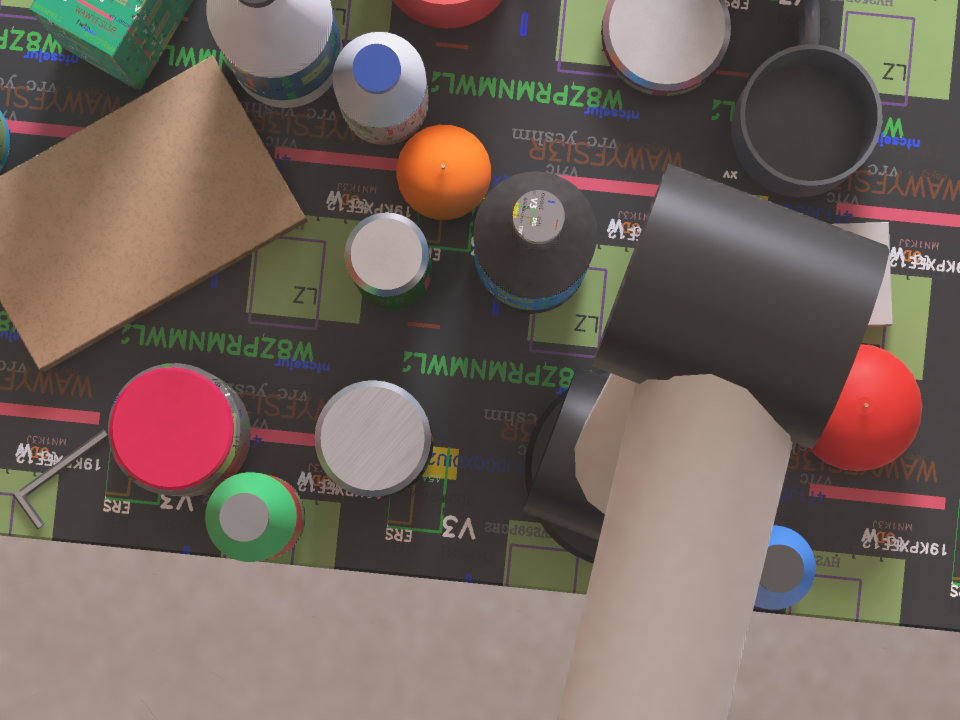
What's the as-the-crow-flies distance from the jar near 178,430 to the box near 135,213? Use m. No need to be exact. Use a full sentence.
Answer: The vector from the jar near 178,430 to the box near 135,213 has a length of 0.2 m.
How far is the box near 135,213 from where the picture was taken? Use m. No need to be exact. Use a full sentence.
Answer: From the viewpoint of this photo, the box near 135,213 is 2.2 m away.
So how far away from us is the can near 388,260 in this picture? Use m. No need to be exact. Use a full sentence.
Answer: The can near 388,260 lies at roughly 2.1 m from the camera.
I'd like the distance from the camera to the spot at 731,99. Use m. No need to be exact. Use a full sentence.
Answer: The camera is separated from the spot at 731,99 by 2.2 m.
Estimate the distance that separates the bottle near 534,241 and the can near 388,260. Use m. No need to be exact. Use a full sentence.
Answer: As the crow flies, the bottle near 534,241 to the can near 388,260 is 0.2 m.
If I drew a straight line from the spot at 127,304 to the spot at 940,113, how long would it be? Use m. No need to be exact. Use a full sentence.
Answer: The spot at 127,304 and the spot at 940,113 sit about 0.6 m from each other.
